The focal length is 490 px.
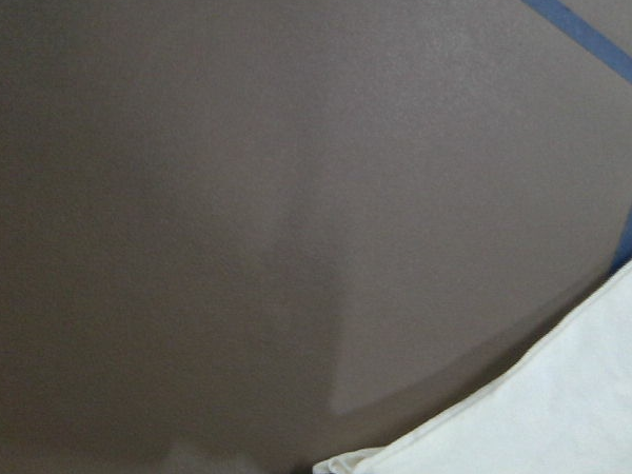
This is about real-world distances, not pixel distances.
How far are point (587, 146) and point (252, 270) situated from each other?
150mm

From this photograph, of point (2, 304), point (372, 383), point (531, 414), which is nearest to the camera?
point (2, 304)

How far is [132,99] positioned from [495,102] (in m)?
0.13

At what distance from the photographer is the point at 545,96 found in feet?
0.65

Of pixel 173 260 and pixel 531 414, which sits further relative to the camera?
pixel 531 414

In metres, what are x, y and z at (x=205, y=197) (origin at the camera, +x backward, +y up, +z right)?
(-0.155, 0.012, -0.035)

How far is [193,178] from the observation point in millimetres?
154

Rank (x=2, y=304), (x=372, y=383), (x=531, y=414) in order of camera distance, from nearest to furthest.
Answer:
(x=2, y=304)
(x=372, y=383)
(x=531, y=414)

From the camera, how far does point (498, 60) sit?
190 millimetres

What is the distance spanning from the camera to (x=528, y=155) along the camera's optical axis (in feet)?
0.64

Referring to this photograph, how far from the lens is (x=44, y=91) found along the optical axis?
14.2 cm

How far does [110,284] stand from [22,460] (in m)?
0.06

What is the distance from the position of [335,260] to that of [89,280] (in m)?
0.08

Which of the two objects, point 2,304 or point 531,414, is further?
point 531,414

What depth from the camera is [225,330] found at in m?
0.16

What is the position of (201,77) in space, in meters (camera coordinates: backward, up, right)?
(-0.154, 0.050, -0.036)

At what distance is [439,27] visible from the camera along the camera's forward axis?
18.2 centimetres

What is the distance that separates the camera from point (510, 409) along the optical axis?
193mm

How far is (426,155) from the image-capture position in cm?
18.0

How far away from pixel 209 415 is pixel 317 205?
0.08 m

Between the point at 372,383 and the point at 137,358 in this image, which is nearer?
the point at 137,358

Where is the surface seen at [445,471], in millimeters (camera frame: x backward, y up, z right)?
(-183, -88, 48)

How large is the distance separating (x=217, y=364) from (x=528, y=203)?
0.13 m
